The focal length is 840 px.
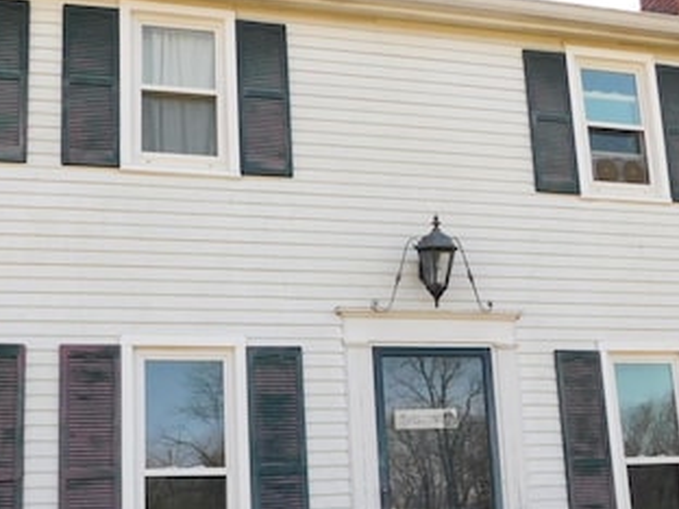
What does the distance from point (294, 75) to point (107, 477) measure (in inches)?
131

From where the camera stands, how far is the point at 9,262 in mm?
5639

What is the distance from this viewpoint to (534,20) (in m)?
7.31

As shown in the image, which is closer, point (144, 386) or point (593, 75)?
point (144, 386)

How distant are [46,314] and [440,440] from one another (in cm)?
294

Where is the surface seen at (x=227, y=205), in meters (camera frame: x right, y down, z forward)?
(-0.82, -0.34, 6.19)

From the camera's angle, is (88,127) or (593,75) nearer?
(88,127)

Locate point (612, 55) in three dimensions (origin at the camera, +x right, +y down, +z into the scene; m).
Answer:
(2.34, -1.69, 7.60)

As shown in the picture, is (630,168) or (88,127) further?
(630,168)

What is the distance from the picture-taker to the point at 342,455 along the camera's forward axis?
5832 millimetres

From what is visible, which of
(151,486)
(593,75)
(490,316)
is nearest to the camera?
(151,486)

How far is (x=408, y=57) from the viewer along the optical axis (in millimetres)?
7055

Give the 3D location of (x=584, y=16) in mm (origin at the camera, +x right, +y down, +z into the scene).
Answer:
(2025, -1949, 7361)

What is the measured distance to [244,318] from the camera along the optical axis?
5946mm

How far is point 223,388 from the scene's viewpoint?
582 centimetres

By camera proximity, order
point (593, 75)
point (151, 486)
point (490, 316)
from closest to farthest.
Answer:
point (151, 486) < point (490, 316) < point (593, 75)

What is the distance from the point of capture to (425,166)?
6.77 meters

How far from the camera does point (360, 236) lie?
6.40 m

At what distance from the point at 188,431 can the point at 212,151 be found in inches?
83.0

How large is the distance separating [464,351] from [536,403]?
0.68m

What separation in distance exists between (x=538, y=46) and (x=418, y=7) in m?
1.16

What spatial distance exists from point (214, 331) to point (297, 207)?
1148 mm

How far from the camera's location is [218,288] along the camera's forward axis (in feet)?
19.6
